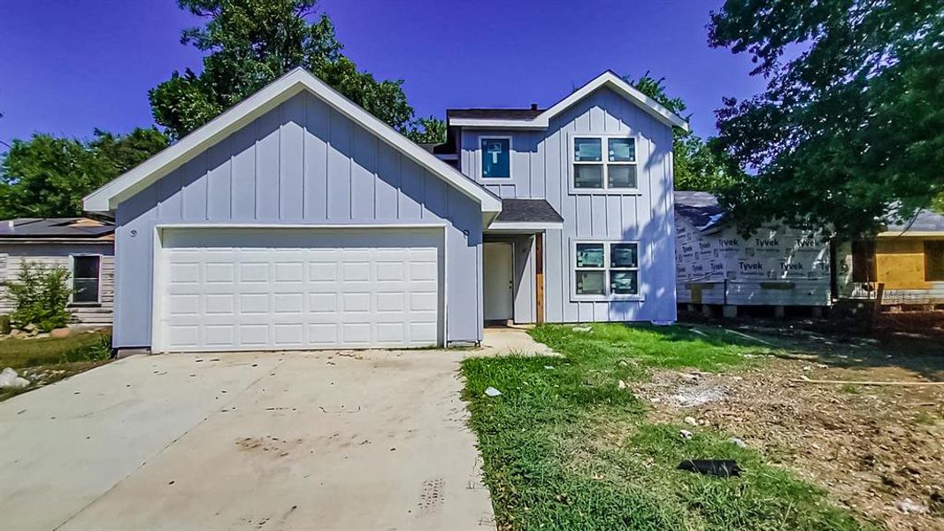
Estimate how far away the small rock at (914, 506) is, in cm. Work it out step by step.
Opposite edges: (898, 501), (925, 513)
Actual span ≈ 17.3 cm
Span in pixels = √((925 - 898)² + (513 - 501)²) = 30 px
Focal length ≈ 460 px
Depth = focal length × actual span / span in pixels = 460 × 17.3 / 30 = 265.3 cm
